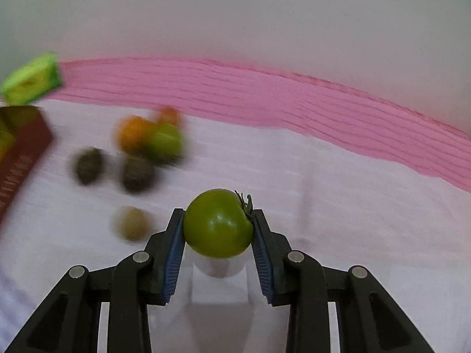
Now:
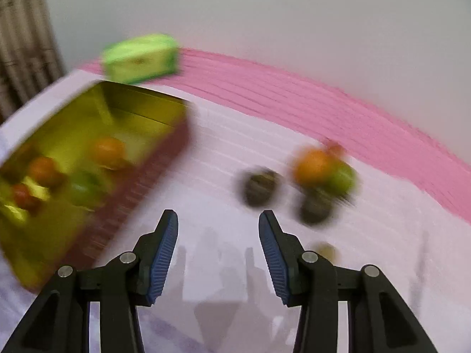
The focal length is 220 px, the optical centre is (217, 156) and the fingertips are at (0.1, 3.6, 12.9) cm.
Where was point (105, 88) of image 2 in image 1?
[0, 113]
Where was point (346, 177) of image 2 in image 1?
[167, 137]
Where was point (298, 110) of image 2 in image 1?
[151, 88]
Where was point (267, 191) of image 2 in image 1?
[95, 168]
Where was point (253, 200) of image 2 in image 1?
[85, 178]
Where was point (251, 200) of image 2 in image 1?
[83, 179]
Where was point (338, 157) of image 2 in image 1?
[166, 120]
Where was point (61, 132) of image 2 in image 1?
out of view
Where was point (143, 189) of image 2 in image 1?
[12, 185]
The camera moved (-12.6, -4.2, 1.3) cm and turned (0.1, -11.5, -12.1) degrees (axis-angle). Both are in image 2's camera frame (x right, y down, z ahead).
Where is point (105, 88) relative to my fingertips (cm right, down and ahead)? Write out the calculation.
Same point in image 1: (0, 113)
Lens distortion: too large to triangulate
Estimated depth ≈ 27.5 cm
Right of the camera ≈ -16.0 cm
Down from the camera ≈ -9.9 cm
From the fingertips = (right, down, depth) - fingertips = (-16.0, -9.9, 27.5) - (0.1, 3.6, 12.9) = (-16.1, -13.5, 14.6) cm
Between the fingers? no
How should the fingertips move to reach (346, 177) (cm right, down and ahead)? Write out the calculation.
Same point in image 1: (167, 137)
Lens distortion: too large to triangulate
Estimated depth ≈ 17.7 cm
Right of the camera ≈ 11.9 cm
Down from the camera ≈ 1.9 cm
From the fingertips = (right, down, depth) - fingertips = (11.9, 1.9, 17.7) - (0.1, 3.6, 12.9) = (11.8, -1.7, 4.8) cm
Between the fingers? no
